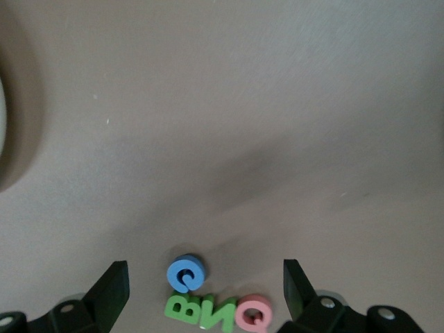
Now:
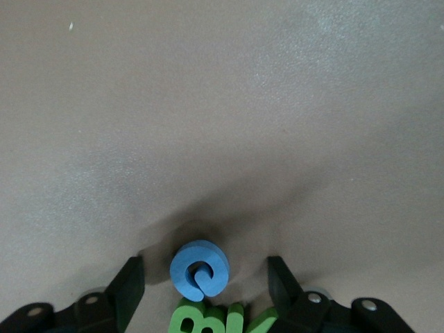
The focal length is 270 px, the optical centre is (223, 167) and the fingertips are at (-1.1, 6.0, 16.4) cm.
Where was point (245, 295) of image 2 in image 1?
[214, 289]
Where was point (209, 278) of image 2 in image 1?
[192, 279]
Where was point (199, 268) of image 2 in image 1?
[185, 273]
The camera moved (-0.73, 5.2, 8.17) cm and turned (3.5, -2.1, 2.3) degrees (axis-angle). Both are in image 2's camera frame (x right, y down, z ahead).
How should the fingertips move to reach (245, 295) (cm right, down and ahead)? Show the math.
Match in image 1: (214, 289)
Lens distortion: small
Without the rotation = (214, 289) rotated by (-3.5, 2.1, -2.3) degrees = (229, 309)
Shift in x = 229 − 245 = -16 px
Pixels from centre = 229 − 223 = 6 px
Depth = (focal length × move right − pixels from centre × move ahead) / shift = (270 × (-0.73) − 6 × 8.17) / (-16) = (-197.1 − 49.02) / (-16) = -246.12 / (-16) = 15.4 cm
Right of the camera = (x − centre x) × depth / focal length = (245 − 223) × 15.4 / 270 = 1.3 cm
Down from the camera = (y − centre y) × depth / focal length = (295 − 167) × 15.4 / 270 = 7.3 cm
From the fingertips = (right, down, depth) − fingertips = (1.3, 7.3, 15.4) − (-1.1, 6.0, 16.4) = (2.4, 1.3, -1.0) cm
Between the fingers? maybe
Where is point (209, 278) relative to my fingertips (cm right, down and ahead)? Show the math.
Match in image 1: (192, 279)
Lens distortion: small
Without the rotation = (192, 279) rotated by (-3.5, 2.1, -2.3) degrees = (206, 299)
Shift in y = 299 − 278 = 21 px
Pixels from centre = 299 − 167 = 132 px
Depth = (focal length × move down − pixels from centre × move ahead) / shift = (270 × 5.2 − 132 × 8.17) / 21 = (1404 − 1078.44) / 21 = 325.56 / 21 = 15.5 cm
Right of the camera = (x − centre x) × depth / focal length = (209 − 223) × 15.5 / 270 = -0.8 cm
Down from the camera = (y − centre y) × depth / focal length = (278 − 167) × 15.5 / 270 = 6.4 cm
From the fingertips = (right, down, depth) − fingertips = (-0.8, 6.4, 15.5) − (-1.1, 6.0, 16.4) = (0.3, 0.4, -0.9) cm
Between the fingers? yes
